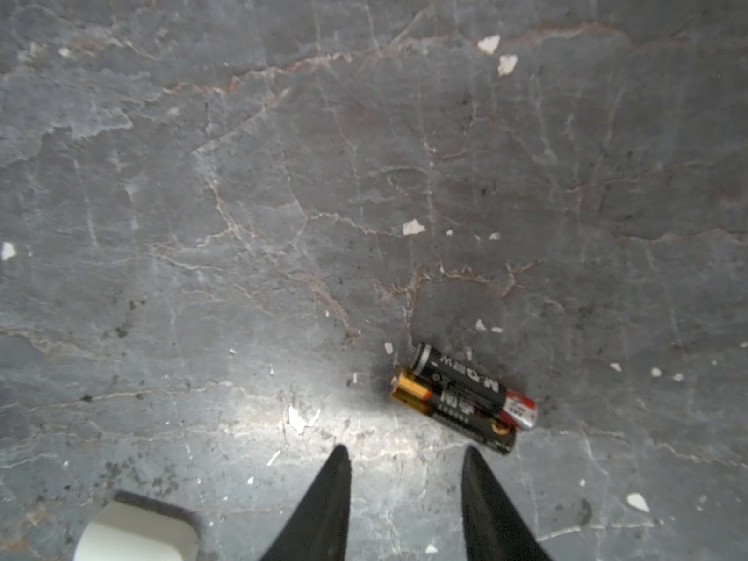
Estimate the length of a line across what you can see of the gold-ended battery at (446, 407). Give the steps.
Actual span ~ 4.3 cm
Edges: (396, 381), (514, 442)
Apparent span = sqrt((514 - 396)**2 + (442 - 381)**2) = 133 px
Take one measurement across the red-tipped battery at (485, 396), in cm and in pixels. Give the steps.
Actual span ~ 4.3 cm
Edges: (414, 359), (536, 423)
Apparent span = sqrt((536 - 414)**2 + (423 - 359)**2) = 138 px
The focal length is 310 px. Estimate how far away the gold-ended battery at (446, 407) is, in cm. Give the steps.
Depth = focal length * actual span / apparent span = 310 * 4.3 / 133 = 10.0 cm
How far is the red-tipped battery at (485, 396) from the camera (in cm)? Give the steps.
Depth = focal length * actual span / apparent span = 310 * 4.3 / 138 = 9.7 cm
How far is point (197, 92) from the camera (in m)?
0.096
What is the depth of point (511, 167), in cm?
9.6
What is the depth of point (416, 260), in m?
0.102
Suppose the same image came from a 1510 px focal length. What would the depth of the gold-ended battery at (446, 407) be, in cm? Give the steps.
Depth = focal length * actual span / apparent span = 1510 * 4.3 / 133 = 48.8 cm
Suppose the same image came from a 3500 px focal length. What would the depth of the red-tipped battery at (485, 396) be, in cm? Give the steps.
Depth = focal length * actual span / apparent span = 3500 * 4.3 / 138 = 109.1 cm
